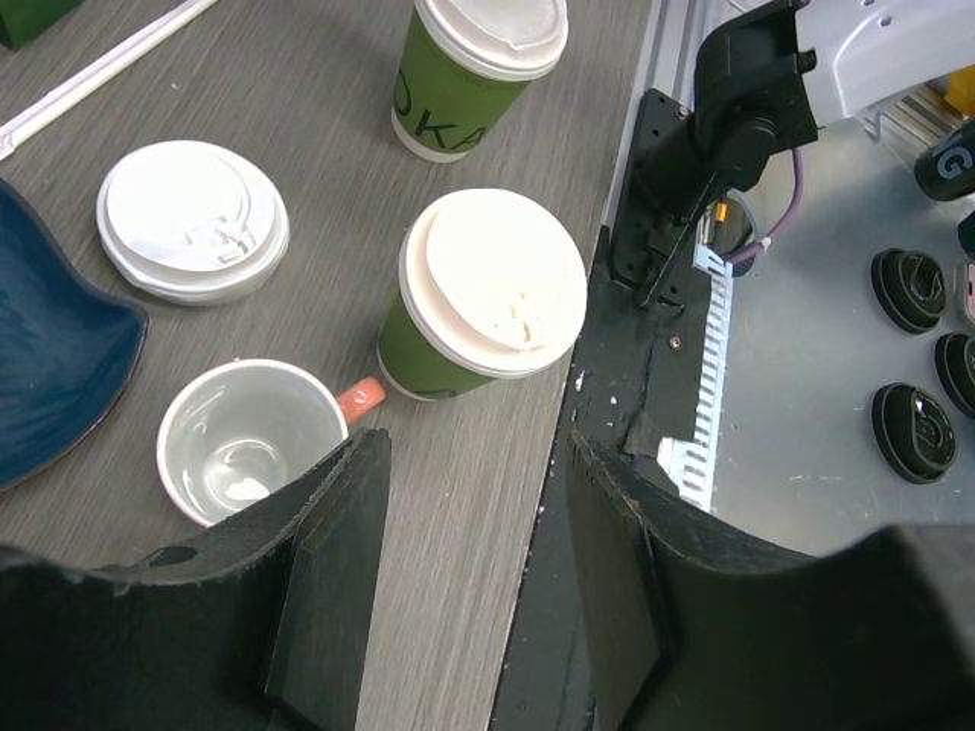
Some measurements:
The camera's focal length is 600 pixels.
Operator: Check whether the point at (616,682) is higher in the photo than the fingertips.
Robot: No.
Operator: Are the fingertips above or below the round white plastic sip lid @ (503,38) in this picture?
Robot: Below.
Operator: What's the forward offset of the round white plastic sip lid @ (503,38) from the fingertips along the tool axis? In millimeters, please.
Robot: Approx. 248 mm.
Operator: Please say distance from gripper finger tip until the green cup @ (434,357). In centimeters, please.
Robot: Approx. 12.5 cm.
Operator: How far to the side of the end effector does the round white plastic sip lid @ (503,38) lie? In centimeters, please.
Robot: 1.3 cm right.
